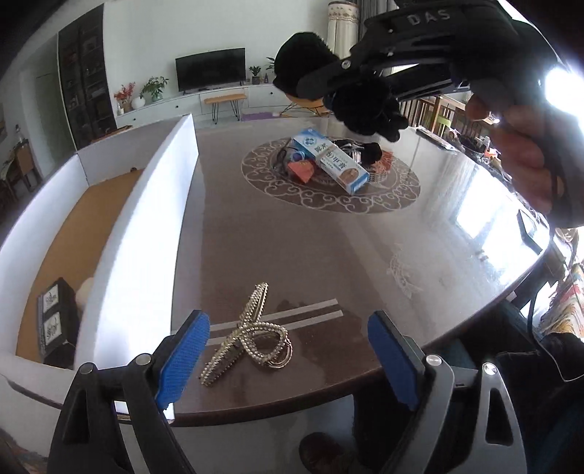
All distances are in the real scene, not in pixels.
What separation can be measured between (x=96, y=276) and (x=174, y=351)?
0.267ft

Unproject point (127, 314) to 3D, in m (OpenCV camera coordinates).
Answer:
(-0.104, 0.040, 0.116)

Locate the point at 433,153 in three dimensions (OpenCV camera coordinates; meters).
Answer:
(0.459, -0.316, 0.543)

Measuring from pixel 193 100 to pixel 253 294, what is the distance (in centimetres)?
291.1

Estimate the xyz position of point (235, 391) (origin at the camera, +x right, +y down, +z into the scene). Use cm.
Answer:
(-4.2, 11.4, 15.9)

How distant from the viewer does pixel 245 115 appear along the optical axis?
2391 millimetres

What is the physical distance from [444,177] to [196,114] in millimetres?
2823

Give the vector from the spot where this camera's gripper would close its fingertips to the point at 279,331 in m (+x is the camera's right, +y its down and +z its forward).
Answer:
(-0.006, 0.033, 0.057)

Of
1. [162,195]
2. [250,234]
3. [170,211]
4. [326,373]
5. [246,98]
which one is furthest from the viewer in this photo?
[246,98]

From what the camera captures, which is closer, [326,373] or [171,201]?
[326,373]

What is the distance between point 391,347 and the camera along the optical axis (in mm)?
82

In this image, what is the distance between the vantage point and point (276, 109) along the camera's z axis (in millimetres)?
2468

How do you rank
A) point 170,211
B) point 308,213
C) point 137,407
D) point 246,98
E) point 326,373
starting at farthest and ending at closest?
point 246,98 → point 308,213 → point 170,211 → point 326,373 → point 137,407

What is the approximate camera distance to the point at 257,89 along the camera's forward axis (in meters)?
2.220

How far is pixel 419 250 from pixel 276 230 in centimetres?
19.4

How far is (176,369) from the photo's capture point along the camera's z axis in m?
0.073

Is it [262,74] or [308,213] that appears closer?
[308,213]

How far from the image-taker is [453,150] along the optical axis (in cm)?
60.7

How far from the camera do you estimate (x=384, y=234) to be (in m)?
0.284

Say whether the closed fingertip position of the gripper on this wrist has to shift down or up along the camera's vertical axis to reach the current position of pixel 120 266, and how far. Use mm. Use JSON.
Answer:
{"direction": "up", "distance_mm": 27}

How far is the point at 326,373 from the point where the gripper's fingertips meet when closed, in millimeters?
85

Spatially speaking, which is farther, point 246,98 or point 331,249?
point 246,98

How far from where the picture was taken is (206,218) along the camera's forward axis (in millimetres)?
300

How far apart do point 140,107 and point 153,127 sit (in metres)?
2.773

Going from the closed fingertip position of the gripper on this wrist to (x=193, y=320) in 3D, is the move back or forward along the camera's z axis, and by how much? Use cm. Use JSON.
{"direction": "back", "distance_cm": 3.0}

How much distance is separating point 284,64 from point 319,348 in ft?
0.707

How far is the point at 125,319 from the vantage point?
11.2cm
